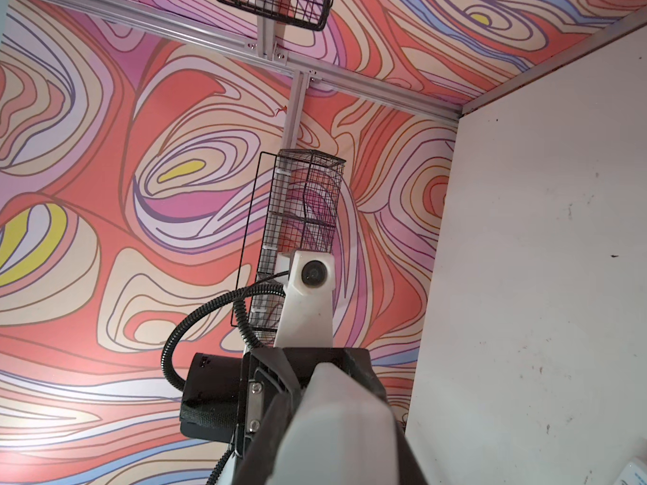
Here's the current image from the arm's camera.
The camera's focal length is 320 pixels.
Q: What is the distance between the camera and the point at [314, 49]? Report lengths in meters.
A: 0.650 meters
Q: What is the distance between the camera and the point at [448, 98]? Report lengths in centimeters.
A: 72.4 centimeters
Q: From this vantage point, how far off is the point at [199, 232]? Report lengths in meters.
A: 0.689 meters
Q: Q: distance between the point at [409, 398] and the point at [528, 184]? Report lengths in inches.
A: 21.7 inches
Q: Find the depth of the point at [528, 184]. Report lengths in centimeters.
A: 49.3 centimeters
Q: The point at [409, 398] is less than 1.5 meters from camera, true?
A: Yes
